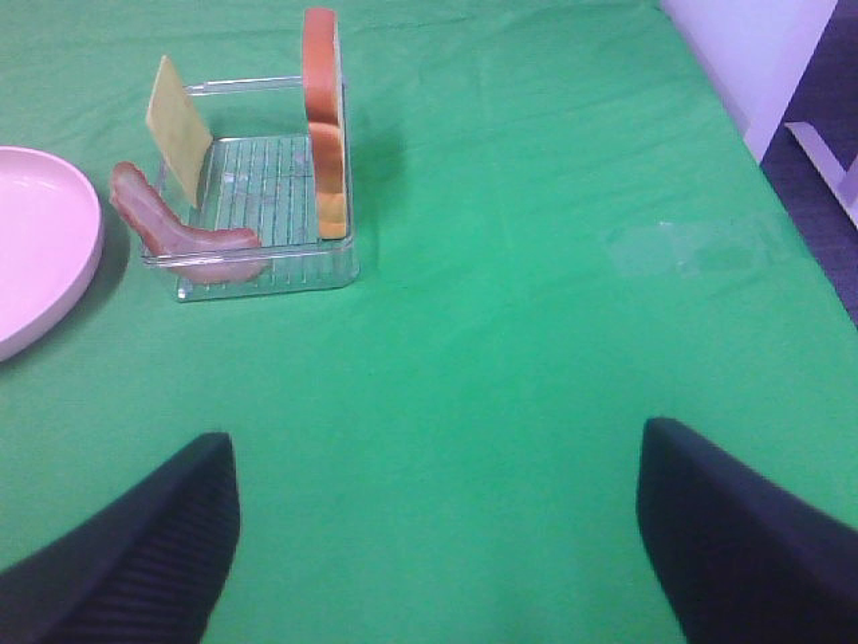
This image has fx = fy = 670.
If we only count the gripper's forward direction, how far is the green cloth at column 587, row 267 from the fingertips?
A. 24 cm B. 34 cm
=> B. 34 cm
Determine the left-right offset of the green cloth at column 587, row 267 from the fingertips.
A. 12 cm right B. 12 cm left
=> A. 12 cm right
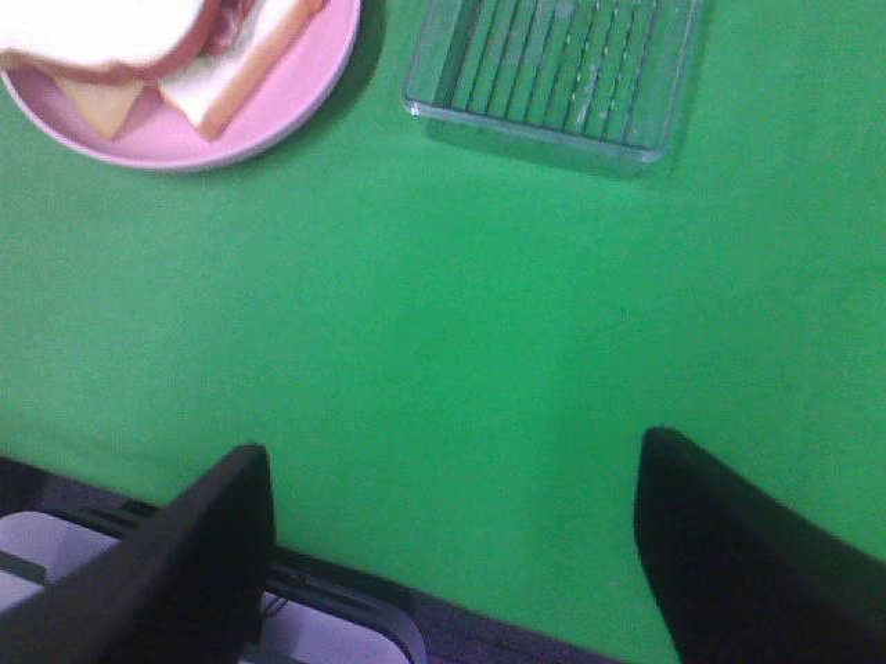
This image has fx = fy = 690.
If we only count the gripper's forward direction, how far is the green cloth at column 450, row 332 from the fingertips?
A. 23 cm B. 11 cm
=> A. 23 cm
Determine the left-right offset of the green cloth at column 450, row 332 from the fingertips.
=> 1 cm right.
